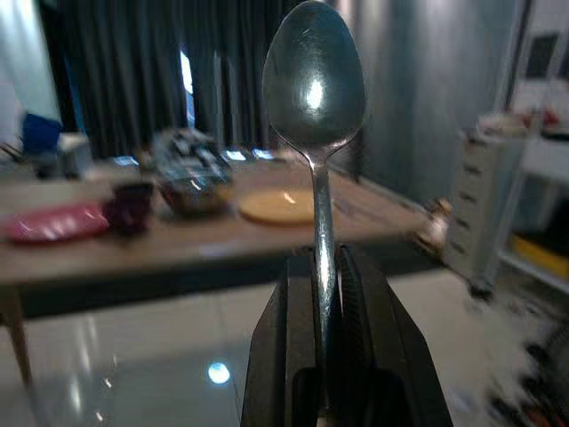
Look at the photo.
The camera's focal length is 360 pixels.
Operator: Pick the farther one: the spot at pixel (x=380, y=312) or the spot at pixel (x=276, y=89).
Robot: The spot at pixel (x=276, y=89).
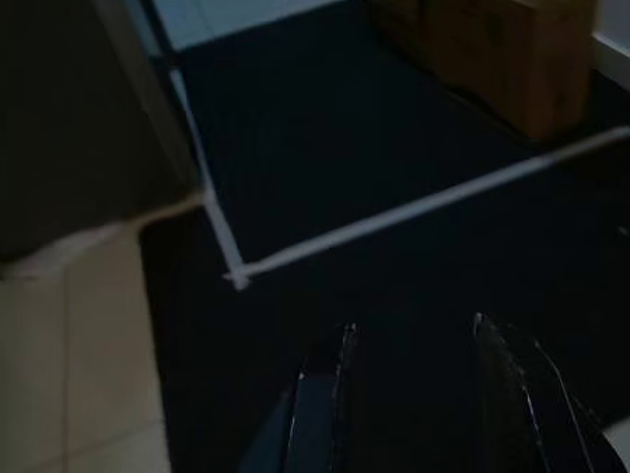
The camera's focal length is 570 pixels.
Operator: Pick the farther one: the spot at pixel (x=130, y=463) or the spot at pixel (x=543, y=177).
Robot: The spot at pixel (x=543, y=177).
